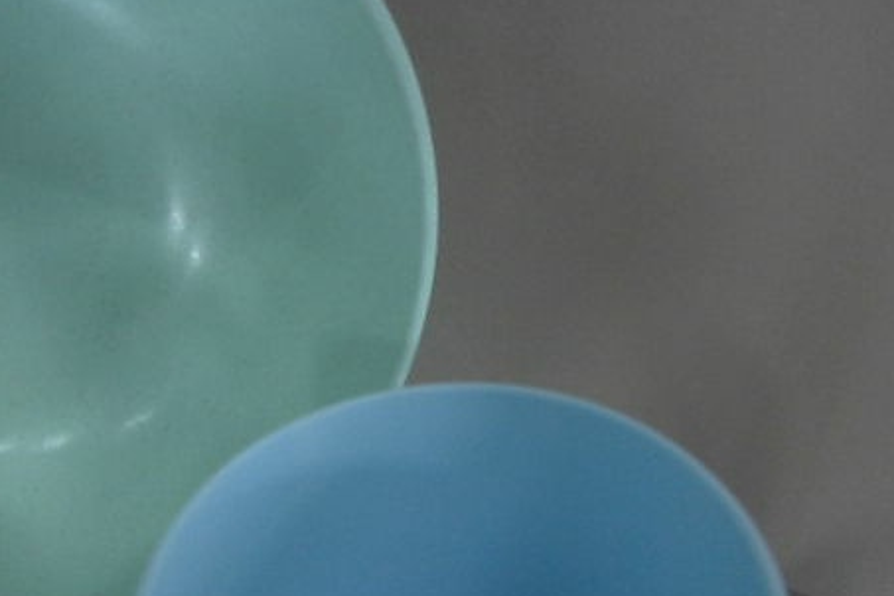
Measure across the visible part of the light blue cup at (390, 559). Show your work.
Real size: about 8.9 cm
Edges: (154, 559), (770, 559)
Size in the image = 770 - 154 = 616 px
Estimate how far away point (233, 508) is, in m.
0.134
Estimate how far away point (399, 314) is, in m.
0.163
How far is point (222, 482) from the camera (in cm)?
13.1
